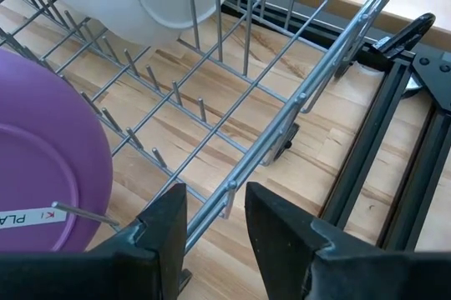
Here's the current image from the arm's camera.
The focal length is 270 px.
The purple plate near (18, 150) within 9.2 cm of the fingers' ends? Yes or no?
no

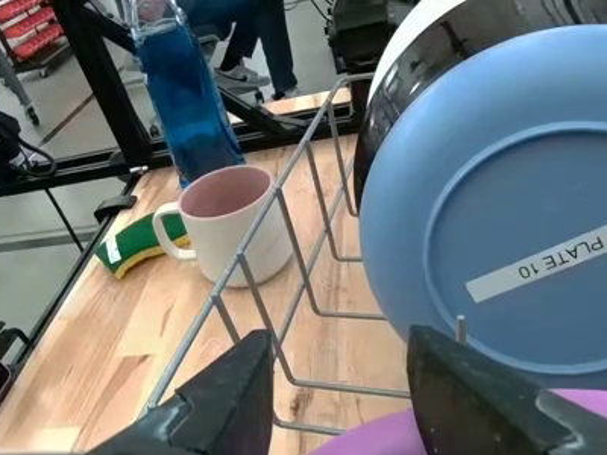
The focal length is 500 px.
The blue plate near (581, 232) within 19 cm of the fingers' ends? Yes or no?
yes

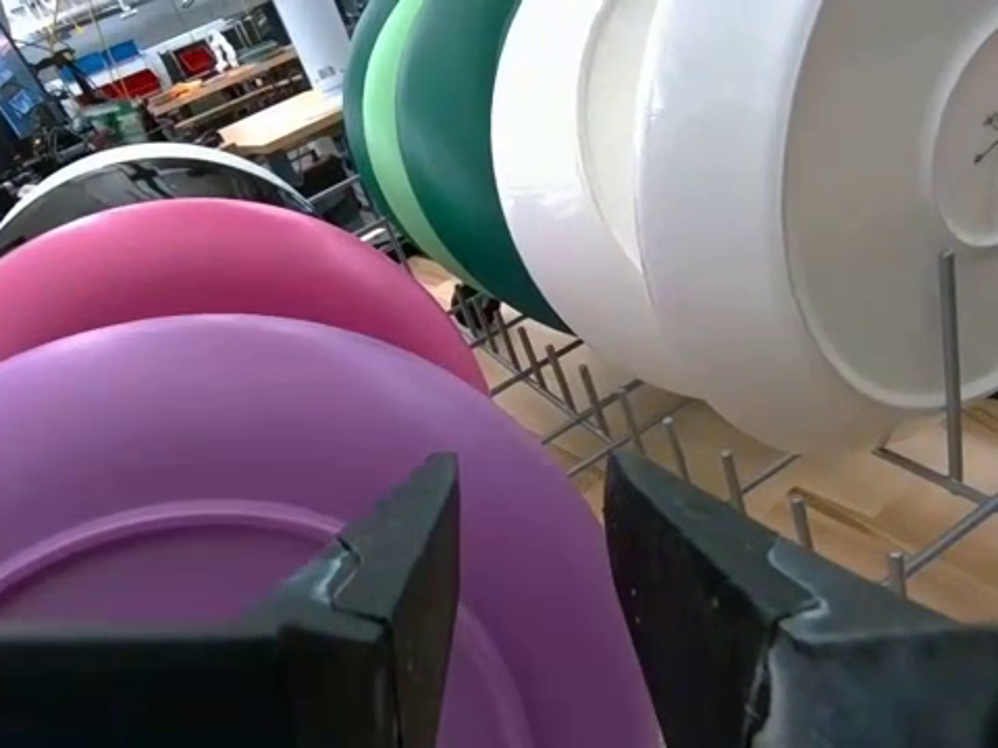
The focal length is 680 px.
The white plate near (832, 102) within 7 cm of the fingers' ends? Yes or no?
no

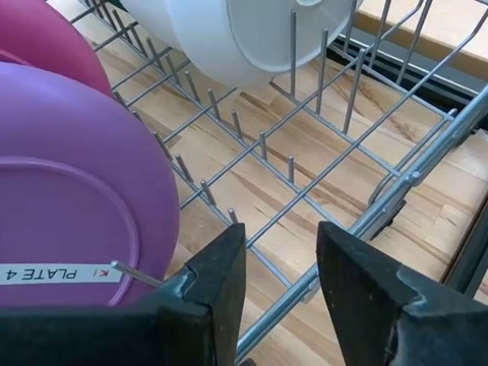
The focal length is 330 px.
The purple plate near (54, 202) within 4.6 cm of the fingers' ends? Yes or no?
no

